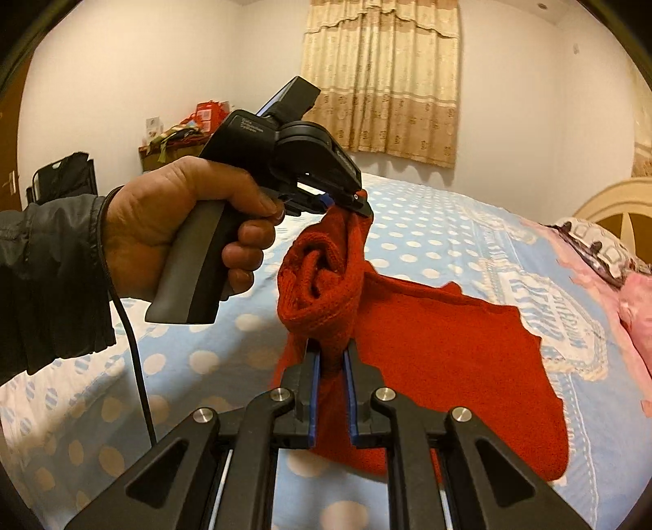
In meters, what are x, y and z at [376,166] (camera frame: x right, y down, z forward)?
(0.422, -1.024, 2.027)

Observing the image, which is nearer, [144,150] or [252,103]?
[144,150]

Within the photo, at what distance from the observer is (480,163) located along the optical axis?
1.640m

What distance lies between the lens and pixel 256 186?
0.440 feet

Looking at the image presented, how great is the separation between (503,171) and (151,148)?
9.212ft

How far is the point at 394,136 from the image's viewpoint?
1.784m

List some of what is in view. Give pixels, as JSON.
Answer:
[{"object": "red knit sweater", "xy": [440, 350]}]

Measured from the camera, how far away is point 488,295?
326mm

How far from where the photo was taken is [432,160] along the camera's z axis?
1757mm

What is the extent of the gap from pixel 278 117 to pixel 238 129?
0.040m

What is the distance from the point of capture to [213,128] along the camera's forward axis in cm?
185.5

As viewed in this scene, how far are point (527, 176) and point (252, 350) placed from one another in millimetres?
2368

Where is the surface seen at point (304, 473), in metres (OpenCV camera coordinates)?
(-0.016, 0.129, 0.130)

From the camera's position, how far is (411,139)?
1740 millimetres

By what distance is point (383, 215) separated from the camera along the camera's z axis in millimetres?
613

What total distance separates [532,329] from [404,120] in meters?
2.019

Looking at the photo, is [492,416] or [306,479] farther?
[492,416]
